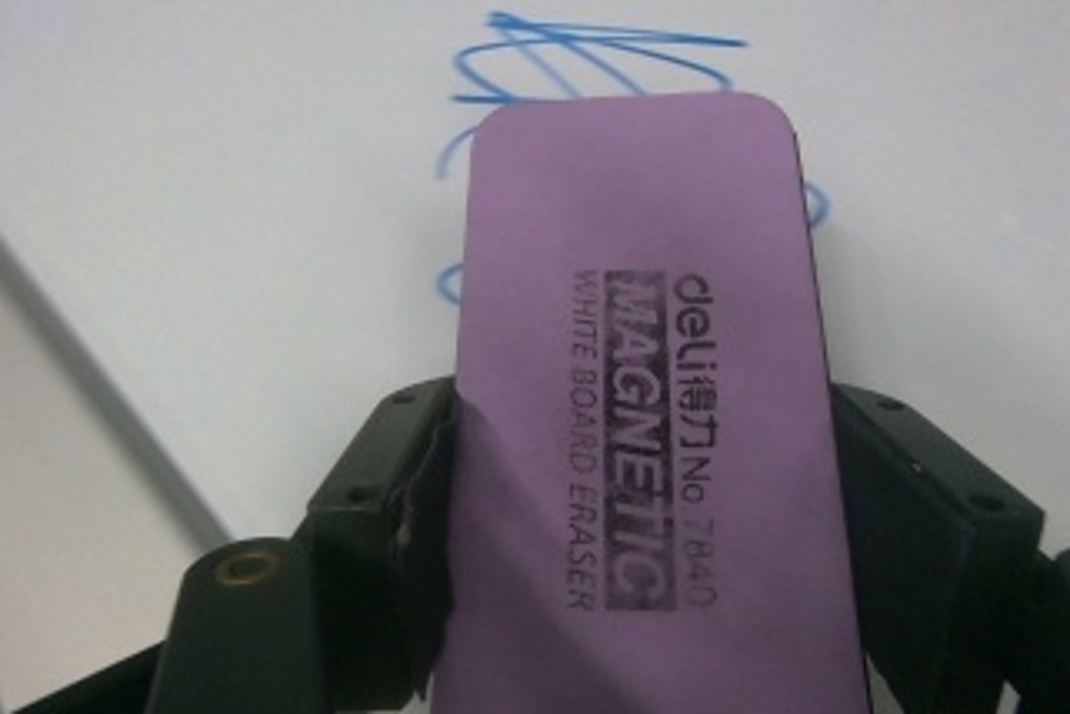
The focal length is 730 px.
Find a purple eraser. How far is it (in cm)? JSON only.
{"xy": [651, 675], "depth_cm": 7.9}
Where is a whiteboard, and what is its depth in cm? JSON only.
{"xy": [201, 151], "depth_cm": 15.5}
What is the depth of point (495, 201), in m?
0.102
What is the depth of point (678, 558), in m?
0.083
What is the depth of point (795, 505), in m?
0.084
